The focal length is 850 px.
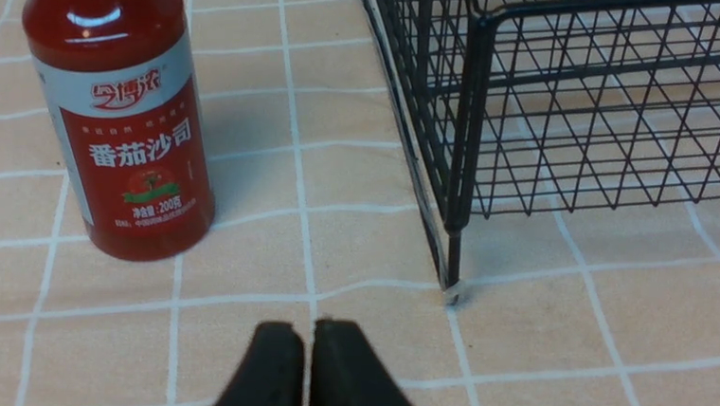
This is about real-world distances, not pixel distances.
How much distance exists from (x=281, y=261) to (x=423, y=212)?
0.186 feet

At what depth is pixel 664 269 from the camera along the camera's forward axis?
1.002 feet

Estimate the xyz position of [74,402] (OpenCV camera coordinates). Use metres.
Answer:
(-0.088, 0.062, 0.261)

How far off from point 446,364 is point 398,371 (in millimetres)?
16

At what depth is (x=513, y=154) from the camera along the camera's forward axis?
34.8 centimetres

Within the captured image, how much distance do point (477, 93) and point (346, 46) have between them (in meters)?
0.18

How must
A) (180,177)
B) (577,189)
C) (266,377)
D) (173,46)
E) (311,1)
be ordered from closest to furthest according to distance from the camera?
(266,377), (173,46), (180,177), (577,189), (311,1)

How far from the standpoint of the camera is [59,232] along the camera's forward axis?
31.5 centimetres

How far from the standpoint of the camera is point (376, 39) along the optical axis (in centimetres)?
40.7

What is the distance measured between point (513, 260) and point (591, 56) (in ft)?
0.44

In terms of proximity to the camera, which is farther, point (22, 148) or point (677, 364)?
point (22, 148)

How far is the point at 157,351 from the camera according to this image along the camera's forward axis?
27.6cm

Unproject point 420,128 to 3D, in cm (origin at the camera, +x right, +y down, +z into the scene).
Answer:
(2.2, -2.8, 31.9)

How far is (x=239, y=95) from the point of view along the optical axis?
37.6 cm

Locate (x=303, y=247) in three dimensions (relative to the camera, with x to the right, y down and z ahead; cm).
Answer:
(-2.0, 1.6, 31.0)

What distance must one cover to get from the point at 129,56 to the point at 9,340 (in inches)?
4.15

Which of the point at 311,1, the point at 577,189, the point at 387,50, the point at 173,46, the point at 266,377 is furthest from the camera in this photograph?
the point at 311,1

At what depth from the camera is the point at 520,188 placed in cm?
33.4

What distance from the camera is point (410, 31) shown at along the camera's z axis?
1.058 feet

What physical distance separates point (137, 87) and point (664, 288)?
0.612 ft

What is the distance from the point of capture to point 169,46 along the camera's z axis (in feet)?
0.84

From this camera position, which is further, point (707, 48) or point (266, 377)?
point (707, 48)

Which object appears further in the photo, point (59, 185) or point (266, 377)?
point (59, 185)
